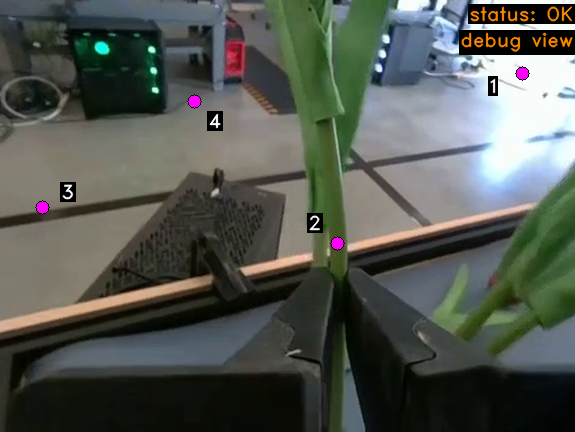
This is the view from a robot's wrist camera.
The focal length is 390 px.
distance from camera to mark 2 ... 0.3 feet
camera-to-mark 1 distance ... 13.0 feet
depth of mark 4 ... 8.4 feet
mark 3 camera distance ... 5.3 feet
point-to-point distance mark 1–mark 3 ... 14.6 feet
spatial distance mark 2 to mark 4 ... 8.7 feet
